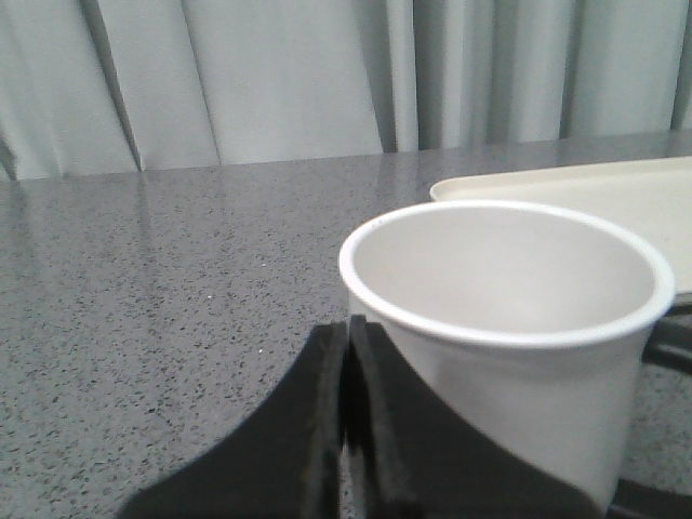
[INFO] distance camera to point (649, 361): 13.8 cm
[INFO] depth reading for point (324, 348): 10.4 cm
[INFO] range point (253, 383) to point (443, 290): 10.1 cm
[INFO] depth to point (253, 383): 24.4 cm
